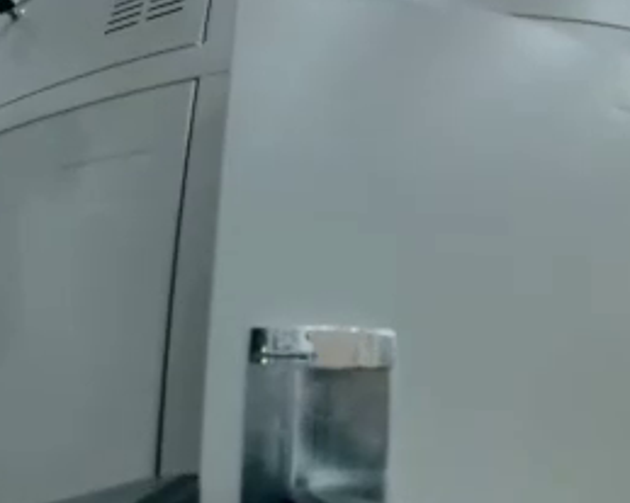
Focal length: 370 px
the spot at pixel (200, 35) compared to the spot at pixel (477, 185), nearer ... the spot at pixel (477, 185)
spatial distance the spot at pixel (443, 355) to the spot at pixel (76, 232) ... 7 in
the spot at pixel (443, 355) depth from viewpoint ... 5 in
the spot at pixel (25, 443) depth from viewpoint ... 5 in
